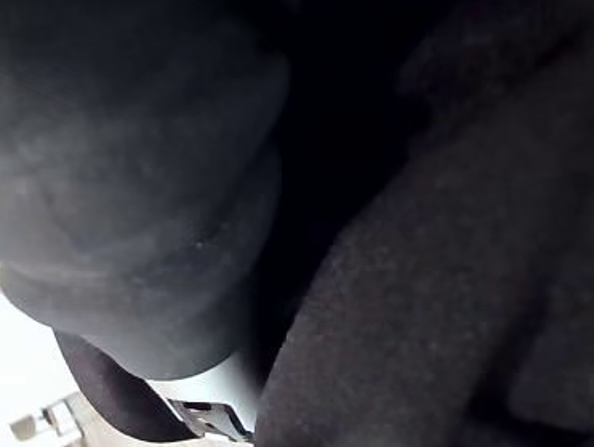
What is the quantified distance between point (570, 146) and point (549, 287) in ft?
0.06

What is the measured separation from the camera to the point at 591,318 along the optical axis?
0.07 metres

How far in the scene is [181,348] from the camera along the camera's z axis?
0.07 meters

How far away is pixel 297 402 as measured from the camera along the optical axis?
6.9 cm

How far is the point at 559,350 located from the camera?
0.07 meters

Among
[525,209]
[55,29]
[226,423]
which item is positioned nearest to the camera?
[55,29]

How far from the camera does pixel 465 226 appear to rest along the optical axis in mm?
65

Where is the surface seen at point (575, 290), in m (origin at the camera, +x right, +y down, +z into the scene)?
(0.037, 0.009, 0.066)

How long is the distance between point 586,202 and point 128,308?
2.44 inches

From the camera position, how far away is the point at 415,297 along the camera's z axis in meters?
0.07

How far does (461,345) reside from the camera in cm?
6.6

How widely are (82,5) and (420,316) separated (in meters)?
0.05

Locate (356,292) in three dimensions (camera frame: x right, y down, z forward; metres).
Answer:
(0.008, 0.010, 0.067)

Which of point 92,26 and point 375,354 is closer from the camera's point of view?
point 92,26

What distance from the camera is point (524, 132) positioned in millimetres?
64

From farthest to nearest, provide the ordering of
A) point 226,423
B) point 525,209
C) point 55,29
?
point 226,423 → point 525,209 → point 55,29

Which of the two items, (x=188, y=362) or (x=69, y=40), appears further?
(x=188, y=362)

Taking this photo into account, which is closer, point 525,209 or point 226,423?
point 525,209

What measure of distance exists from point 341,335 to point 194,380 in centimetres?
2.7

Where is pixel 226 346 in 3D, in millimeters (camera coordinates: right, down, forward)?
(-11, 19, 73)

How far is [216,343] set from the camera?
71 mm

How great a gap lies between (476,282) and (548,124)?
0.071ft
